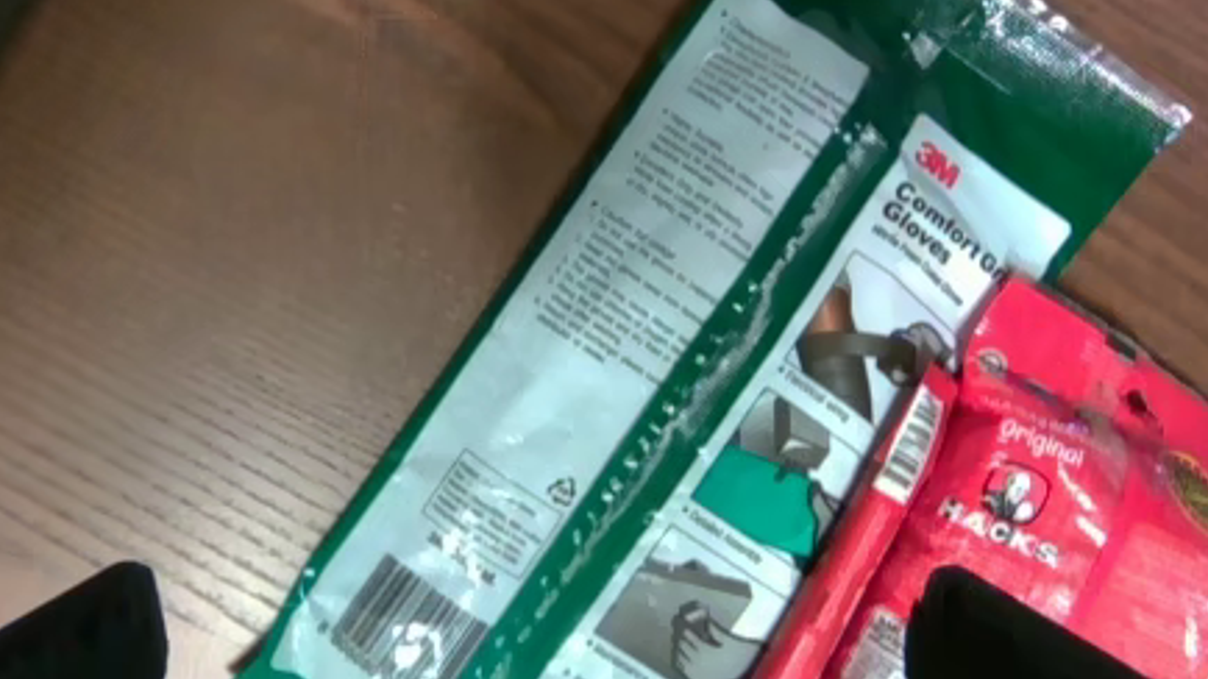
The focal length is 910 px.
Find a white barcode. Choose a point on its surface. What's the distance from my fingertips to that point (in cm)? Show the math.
Where the fingertips would meet: pixel (521, 616), depth ≈ 9.5 cm
White barcode: pixel (407, 638), depth ≈ 25.8 cm
Forward = object depth - fingertip depth = 25.8 - 9.5 = 16.3 cm
Right of the fingertips ≈ -3.4 cm
Down from the fingertips ≈ 6.4 cm
Distance = √(forward² + right² + down²) = √(16.3² + (-3.4)² + 6.4²) = 17.8 cm
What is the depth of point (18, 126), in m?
0.262
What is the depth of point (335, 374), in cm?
27.1
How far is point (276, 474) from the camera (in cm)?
27.1
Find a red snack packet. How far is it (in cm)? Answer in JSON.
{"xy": [1095, 493], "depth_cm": 24.8}
